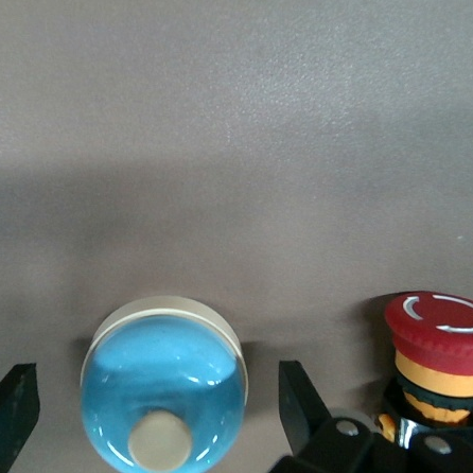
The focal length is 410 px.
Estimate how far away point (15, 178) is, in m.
0.151
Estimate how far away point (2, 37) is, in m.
0.142
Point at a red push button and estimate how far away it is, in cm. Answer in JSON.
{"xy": [448, 351], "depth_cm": 12.8}
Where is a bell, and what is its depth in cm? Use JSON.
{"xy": [163, 393], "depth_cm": 13.1}
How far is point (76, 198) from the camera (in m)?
0.153
